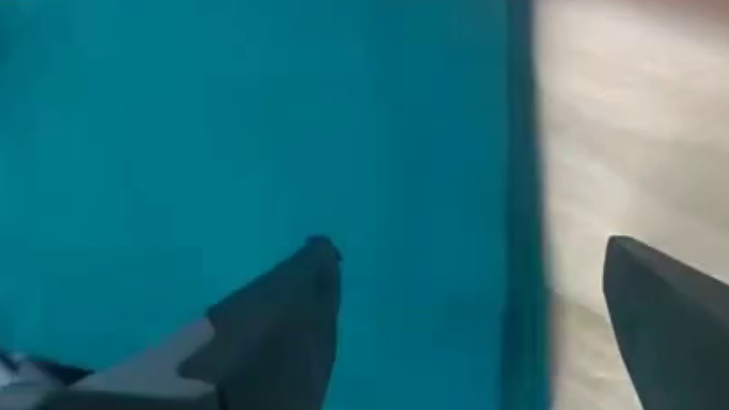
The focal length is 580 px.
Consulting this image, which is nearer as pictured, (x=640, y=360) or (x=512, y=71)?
(x=640, y=360)

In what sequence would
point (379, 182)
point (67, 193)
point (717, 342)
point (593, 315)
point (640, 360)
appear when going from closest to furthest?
point (717, 342)
point (640, 360)
point (593, 315)
point (379, 182)
point (67, 193)

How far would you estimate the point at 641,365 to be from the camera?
0.299 ft

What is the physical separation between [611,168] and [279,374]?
0.078 m

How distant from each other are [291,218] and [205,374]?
0.313ft

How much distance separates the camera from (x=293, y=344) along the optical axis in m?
0.074

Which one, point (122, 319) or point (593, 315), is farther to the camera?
point (122, 319)

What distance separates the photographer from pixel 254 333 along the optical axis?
0.069m

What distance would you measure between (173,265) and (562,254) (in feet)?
0.382

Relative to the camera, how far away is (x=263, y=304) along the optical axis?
0.077m

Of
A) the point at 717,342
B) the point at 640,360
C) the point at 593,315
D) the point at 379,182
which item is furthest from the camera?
the point at 379,182

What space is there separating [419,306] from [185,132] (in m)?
0.087

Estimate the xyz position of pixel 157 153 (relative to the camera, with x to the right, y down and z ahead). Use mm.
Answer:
(-62, -16, 181)

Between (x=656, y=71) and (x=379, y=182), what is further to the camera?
(x=379, y=182)

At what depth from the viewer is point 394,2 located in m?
0.132

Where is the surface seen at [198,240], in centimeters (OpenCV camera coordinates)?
(-4.7, 1.0, 17.5)

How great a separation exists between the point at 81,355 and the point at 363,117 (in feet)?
0.432

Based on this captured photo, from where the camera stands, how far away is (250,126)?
160 mm

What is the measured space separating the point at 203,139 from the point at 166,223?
0.030 meters

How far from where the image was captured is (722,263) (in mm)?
102

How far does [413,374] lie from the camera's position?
139 mm

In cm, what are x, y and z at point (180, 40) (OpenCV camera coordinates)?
(-5.3, -4.8, 17.1)

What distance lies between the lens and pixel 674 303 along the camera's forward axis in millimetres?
79
